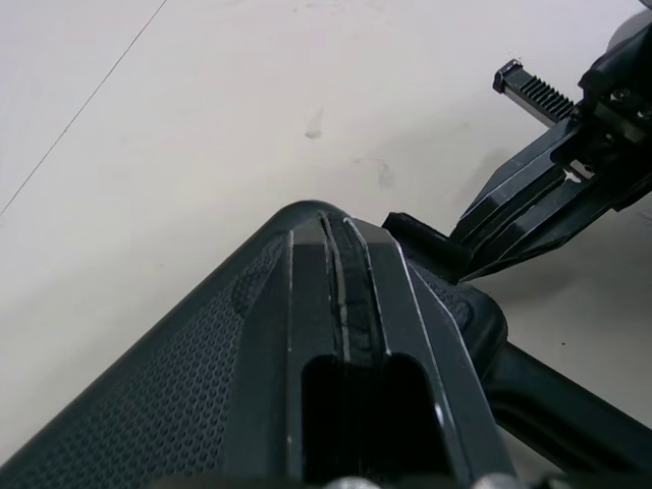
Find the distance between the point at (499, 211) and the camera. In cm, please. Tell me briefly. From the lens, the point at (499, 211) is about 13.5 cm away.
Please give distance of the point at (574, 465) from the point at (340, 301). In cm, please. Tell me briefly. Straight-line distance, the point at (574, 465) to the point at (340, 301): 8.0 cm.
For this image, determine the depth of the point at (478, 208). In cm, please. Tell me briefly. The estimated depth of the point at (478, 208) from the camera is 13.8 cm.
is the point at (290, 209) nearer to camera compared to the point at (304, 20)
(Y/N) Y.
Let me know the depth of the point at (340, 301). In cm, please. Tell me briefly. The camera is separated from the point at (340, 301) by 6.3 cm.
